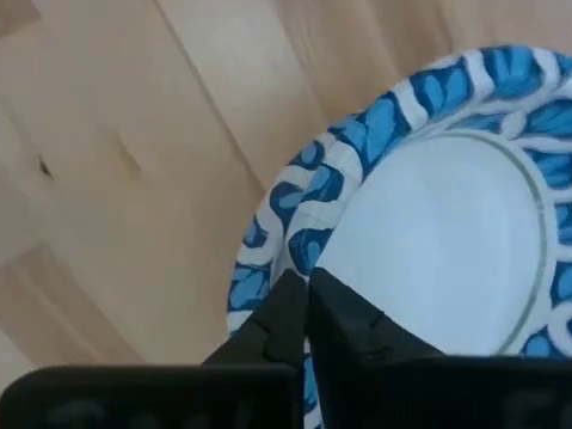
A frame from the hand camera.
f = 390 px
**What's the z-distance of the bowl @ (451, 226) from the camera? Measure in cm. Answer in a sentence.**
The camera is separated from the bowl @ (451, 226) by 18.2 centimeters.

